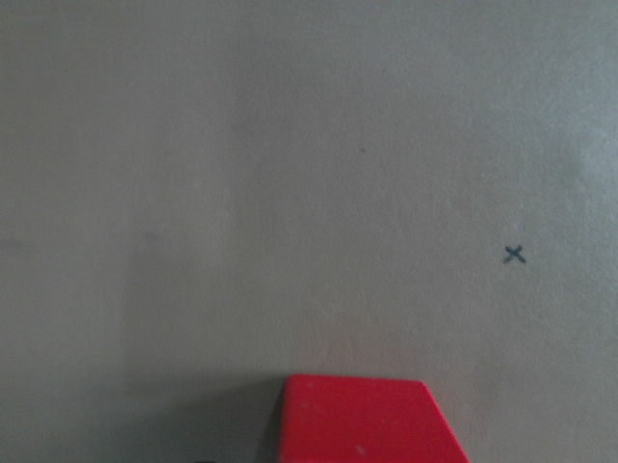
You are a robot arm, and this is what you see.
The distance from the camera to the surface at (x=254, y=122) comes out to 15 cm.
The range from the camera to the surface at (x=407, y=44) is 15 cm.
The surface at (x=8, y=336) appears at a camera distance of 16 cm.
